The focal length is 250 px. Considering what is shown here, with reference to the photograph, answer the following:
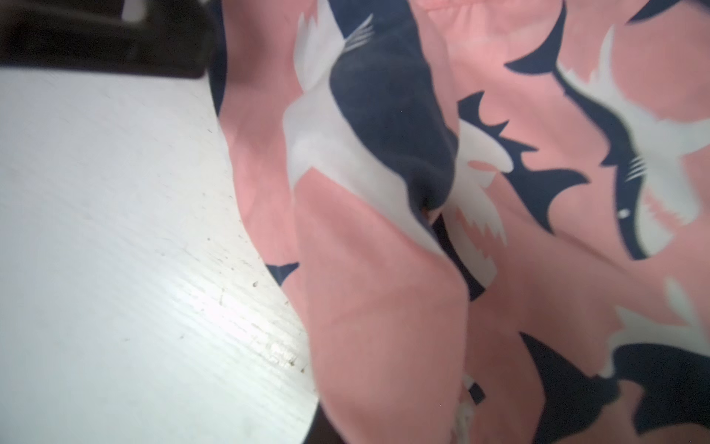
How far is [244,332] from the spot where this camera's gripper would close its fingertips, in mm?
68

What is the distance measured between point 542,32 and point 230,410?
269mm

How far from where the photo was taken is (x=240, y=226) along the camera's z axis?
5.34 inches

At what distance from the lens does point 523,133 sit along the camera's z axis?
153 millimetres

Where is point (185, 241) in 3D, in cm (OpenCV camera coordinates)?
(-9.1, 1.0, 13.3)

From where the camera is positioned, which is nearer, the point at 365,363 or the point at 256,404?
the point at 365,363

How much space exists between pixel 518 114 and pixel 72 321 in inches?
10.64

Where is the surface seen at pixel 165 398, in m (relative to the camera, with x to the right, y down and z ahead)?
(-0.096, 0.084, 0.126)

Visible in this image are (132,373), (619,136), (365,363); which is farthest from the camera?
(619,136)

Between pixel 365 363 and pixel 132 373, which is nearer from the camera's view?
pixel 365 363

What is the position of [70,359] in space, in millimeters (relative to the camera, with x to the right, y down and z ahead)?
(-143, 65, 125)

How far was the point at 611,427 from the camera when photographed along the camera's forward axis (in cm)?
13.3

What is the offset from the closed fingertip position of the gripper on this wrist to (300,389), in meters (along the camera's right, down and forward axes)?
(-0.029, 0.031, 0.034)

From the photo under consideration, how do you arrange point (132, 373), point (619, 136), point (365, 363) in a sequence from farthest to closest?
point (619, 136), point (132, 373), point (365, 363)

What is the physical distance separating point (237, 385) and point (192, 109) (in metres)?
0.141

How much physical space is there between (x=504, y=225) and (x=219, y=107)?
17.6 centimetres

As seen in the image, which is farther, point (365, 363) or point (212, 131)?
point (212, 131)

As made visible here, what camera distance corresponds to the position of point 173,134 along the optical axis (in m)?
0.138

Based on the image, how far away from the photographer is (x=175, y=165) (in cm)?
13.7

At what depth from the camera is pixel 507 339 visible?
14.0cm

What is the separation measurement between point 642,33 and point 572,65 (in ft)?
0.150

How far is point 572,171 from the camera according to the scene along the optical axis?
0.500ft

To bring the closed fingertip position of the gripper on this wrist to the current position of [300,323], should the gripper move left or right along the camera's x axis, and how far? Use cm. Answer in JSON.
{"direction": "left", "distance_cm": 2.9}

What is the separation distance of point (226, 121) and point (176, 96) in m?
0.032

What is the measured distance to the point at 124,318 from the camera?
12.8cm

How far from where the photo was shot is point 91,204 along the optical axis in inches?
5.20

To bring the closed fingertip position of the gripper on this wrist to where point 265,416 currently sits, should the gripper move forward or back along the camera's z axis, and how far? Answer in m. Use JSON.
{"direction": "forward", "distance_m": 0.032}
